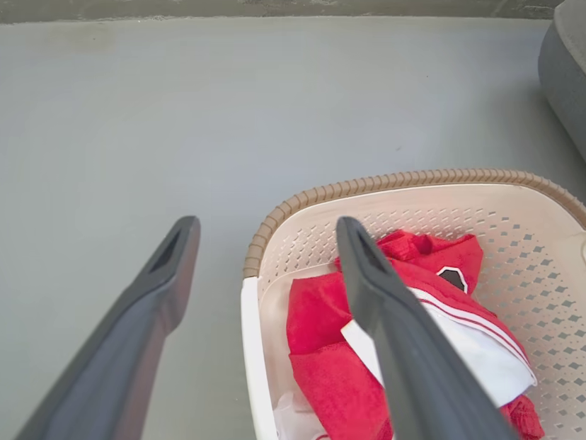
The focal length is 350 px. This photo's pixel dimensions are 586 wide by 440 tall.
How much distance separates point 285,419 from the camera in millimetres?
269

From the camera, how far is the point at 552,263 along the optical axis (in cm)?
30.1

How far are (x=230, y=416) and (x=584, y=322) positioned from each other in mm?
291

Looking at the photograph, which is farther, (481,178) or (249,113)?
(249,113)

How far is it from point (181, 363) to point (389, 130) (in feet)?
1.21

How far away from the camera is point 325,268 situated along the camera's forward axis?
32.7 cm

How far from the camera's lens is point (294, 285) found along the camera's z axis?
29.0 cm

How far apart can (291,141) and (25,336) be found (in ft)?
1.10

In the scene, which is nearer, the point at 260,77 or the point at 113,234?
the point at 113,234

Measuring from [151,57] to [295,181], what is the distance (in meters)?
0.25

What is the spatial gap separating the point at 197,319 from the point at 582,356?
0.31m

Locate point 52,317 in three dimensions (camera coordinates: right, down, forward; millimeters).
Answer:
(-213, 87, 284)

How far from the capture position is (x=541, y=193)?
0.947 feet

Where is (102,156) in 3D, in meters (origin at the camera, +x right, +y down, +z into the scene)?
(-0.206, -0.069, 0.354)

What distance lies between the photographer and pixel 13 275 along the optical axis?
288 millimetres

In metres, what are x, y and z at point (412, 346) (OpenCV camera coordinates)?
(0.023, 0.025, 0.071)

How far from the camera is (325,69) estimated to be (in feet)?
1.58

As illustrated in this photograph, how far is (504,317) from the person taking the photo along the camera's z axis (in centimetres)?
33.9

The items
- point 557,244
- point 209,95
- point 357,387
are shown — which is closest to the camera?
point 357,387

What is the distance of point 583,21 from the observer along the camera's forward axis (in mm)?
403

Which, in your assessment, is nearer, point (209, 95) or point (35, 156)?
point (35, 156)

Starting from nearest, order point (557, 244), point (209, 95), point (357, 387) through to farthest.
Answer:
1. point (357, 387)
2. point (557, 244)
3. point (209, 95)

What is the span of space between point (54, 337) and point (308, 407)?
0.22 metres
